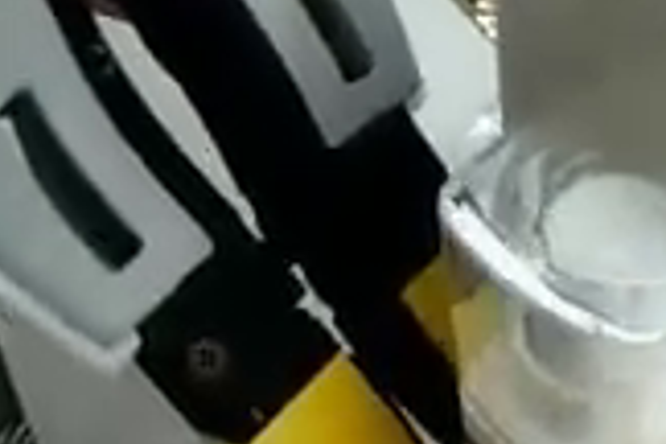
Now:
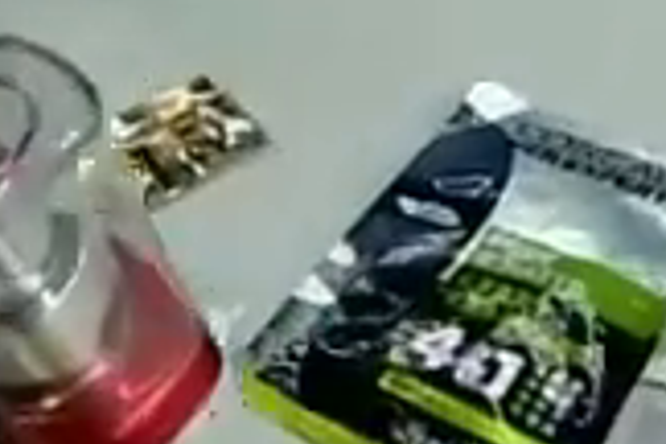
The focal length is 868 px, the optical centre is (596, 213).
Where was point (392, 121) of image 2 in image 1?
out of view
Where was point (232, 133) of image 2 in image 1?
hidden
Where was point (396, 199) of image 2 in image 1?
out of view
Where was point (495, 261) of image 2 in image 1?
out of view
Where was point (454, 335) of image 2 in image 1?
out of view
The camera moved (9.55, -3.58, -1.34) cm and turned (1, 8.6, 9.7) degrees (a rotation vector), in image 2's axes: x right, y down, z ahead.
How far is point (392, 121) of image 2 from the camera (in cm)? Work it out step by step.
Match in image 1: out of view, so can't triangulate
Depth ≈ 33.1 cm
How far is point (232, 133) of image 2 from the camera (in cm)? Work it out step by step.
Match in image 1: hidden, so can't triangulate
Depth ≈ 32.4 cm
